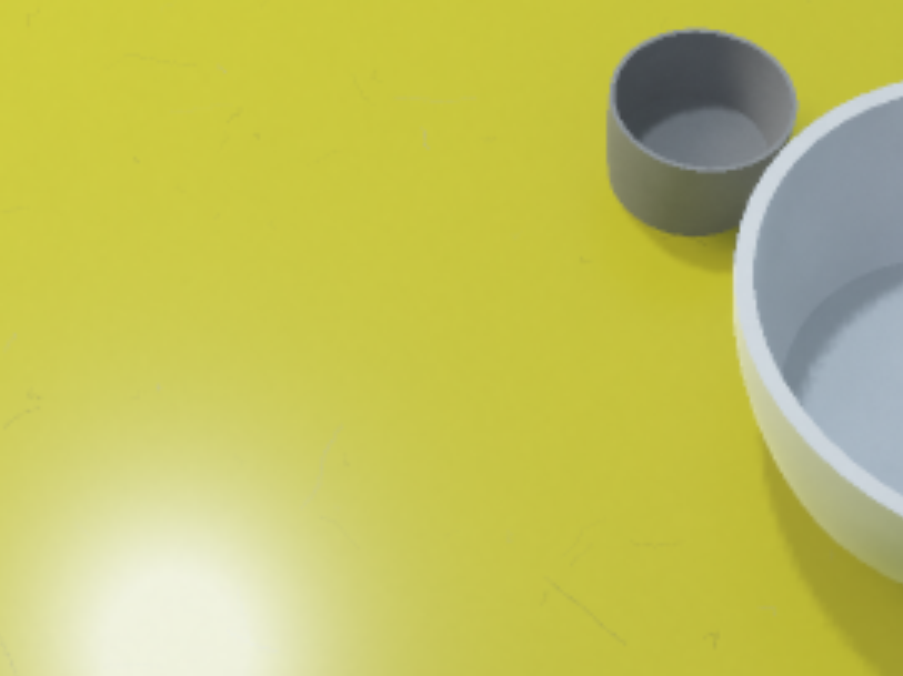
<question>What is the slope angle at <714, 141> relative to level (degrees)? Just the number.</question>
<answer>0</answer>
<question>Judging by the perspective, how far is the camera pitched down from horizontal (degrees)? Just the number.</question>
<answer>57</answer>
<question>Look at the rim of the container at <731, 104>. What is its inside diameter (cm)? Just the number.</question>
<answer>4</answer>
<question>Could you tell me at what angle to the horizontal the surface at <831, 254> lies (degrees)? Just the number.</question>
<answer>69</answer>
